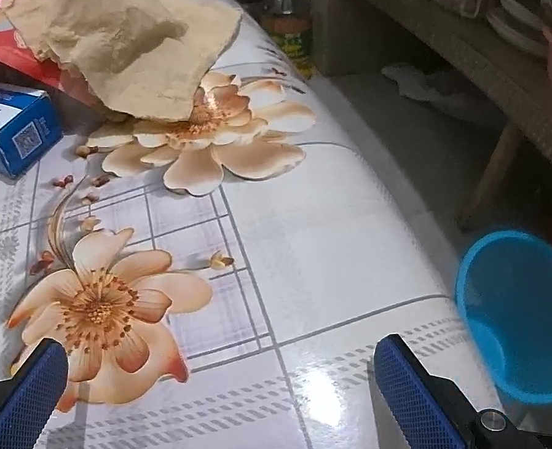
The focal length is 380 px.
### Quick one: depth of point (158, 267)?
Approximately 5.7 inches.

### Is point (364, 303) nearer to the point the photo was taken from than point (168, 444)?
No.

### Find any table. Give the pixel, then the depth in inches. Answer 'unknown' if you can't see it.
(307, 254), 5.9 inches

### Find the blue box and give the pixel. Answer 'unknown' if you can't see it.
(1, 130)

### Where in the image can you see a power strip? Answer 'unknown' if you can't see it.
unknown

